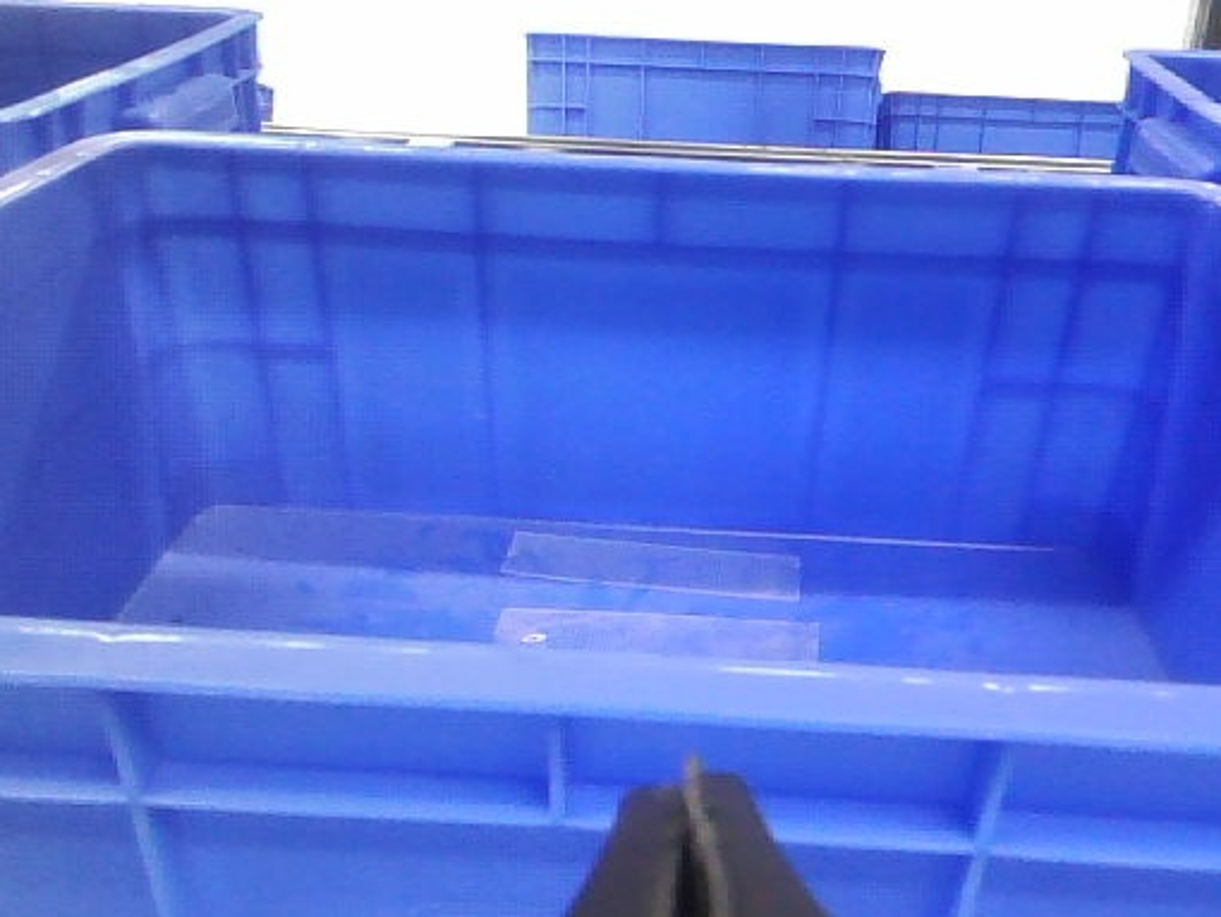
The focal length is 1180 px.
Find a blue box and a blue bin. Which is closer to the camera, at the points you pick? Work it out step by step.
Blue box: at (918, 120), depth ≈ 173.2 cm
Blue bin: at (592, 84), depth ≈ 142.7 cm
Depths: 142.7 < 173.2
Closer to the camera: blue bin
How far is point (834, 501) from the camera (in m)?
0.510
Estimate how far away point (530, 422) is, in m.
0.496
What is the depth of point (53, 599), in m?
0.409
